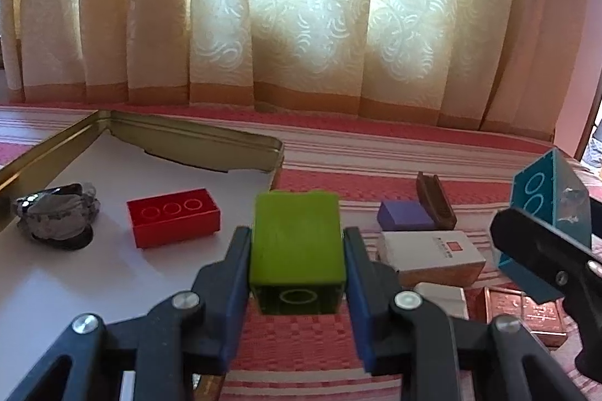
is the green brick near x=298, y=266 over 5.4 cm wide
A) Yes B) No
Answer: B
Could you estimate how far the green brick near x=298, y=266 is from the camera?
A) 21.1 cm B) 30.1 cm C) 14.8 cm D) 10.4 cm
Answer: D
